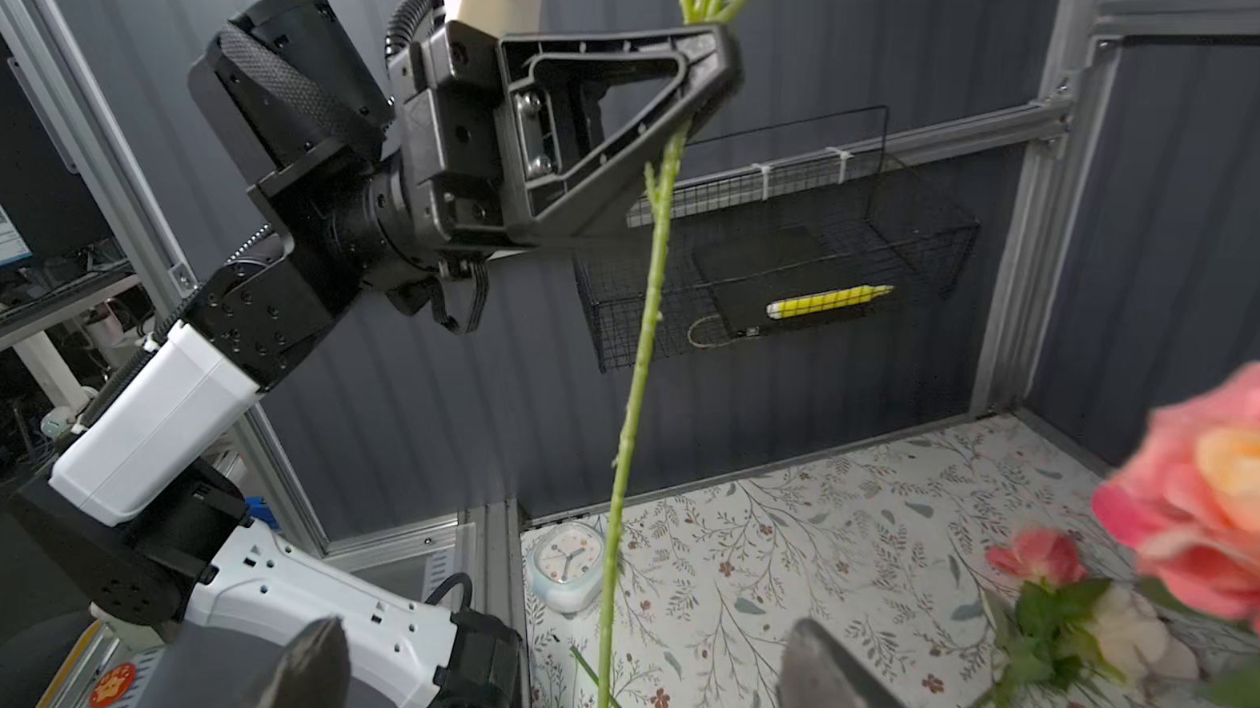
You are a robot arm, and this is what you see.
**For someone standing across from the camera and looking straight back at it, is the pink rose at (1043,557) to the left or right of the clock?**
left

**After mirroring the image left-to-right, would the pink rose at (1043,557) sit to the left or right of the clock?**
left

